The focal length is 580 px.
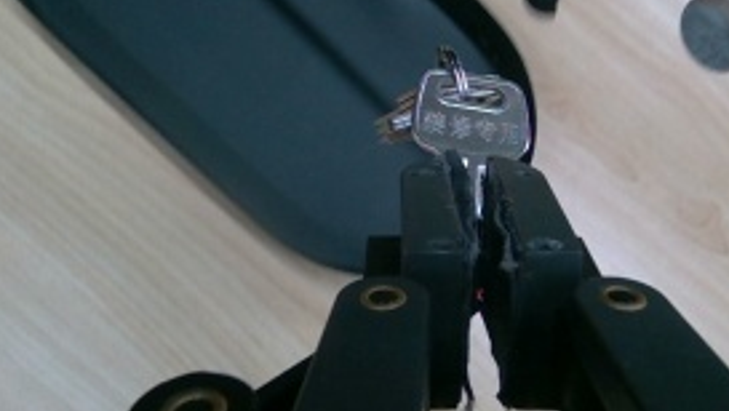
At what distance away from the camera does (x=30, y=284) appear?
0.287m

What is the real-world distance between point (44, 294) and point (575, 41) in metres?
0.297

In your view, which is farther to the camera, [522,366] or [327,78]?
[327,78]

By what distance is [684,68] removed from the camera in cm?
31.1

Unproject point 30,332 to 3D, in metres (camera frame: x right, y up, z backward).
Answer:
(-0.152, -0.058, -0.285)

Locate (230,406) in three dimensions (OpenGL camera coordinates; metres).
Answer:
(-0.013, -0.020, -0.060)

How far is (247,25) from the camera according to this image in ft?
0.984

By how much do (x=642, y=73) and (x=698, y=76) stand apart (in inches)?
1.37

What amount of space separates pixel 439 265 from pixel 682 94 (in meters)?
0.295

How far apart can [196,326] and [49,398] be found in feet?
0.231

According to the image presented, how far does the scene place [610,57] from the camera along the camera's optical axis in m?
0.309

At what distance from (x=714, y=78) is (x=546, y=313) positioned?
306mm

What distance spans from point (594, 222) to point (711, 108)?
0.325ft

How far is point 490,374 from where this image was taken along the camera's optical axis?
293mm

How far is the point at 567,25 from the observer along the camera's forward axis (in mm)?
309

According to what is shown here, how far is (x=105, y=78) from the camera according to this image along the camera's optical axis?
29.5 cm

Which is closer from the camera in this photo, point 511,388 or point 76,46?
point 511,388

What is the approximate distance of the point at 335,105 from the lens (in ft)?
0.980

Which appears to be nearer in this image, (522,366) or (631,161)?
(522,366)

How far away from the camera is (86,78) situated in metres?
0.295

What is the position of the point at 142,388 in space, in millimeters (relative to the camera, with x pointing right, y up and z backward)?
(-102, -85, -285)
